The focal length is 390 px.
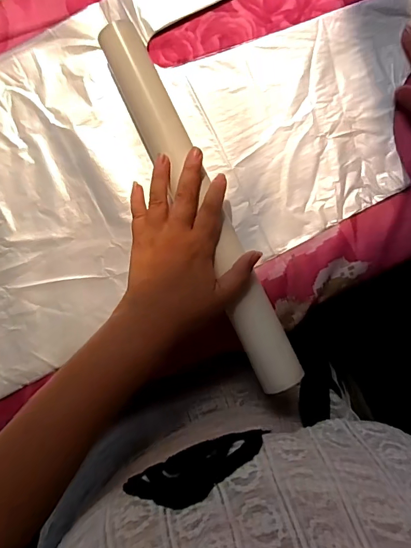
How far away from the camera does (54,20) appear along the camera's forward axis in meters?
0.37

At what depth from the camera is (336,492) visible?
0.24m

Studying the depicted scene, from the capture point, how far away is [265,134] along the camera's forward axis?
366mm

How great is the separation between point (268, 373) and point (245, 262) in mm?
95

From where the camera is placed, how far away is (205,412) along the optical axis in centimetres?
39.5

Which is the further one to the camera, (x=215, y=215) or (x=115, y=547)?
(x=215, y=215)

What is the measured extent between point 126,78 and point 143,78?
0.02 meters

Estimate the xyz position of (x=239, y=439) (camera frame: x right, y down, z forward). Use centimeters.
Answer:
(2.4, 11.6, 29.8)

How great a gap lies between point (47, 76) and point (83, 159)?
0.10 metres

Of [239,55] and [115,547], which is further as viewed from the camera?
[239,55]

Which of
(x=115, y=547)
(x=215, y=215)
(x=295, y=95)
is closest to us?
(x=115, y=547)

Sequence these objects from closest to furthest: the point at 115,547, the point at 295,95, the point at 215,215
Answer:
1. the point at 115,547
2. the point at 215,215
3. the point at 295,95

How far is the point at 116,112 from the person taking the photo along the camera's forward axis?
1.222 ft

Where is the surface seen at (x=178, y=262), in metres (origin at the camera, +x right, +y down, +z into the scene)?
(-0.022, -0.011, 0.316)

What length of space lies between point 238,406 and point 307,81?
0.32m

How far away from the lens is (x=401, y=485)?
250mm

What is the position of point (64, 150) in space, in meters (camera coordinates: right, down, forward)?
(-0.139, -0.123, 0.375)

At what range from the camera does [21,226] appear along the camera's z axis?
0.38 meters

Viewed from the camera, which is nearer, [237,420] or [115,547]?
[115,547]

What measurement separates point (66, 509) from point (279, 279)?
26.5cm

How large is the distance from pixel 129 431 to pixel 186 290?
0.568ft

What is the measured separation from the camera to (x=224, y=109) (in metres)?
0.37

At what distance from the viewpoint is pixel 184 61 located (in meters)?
0.37
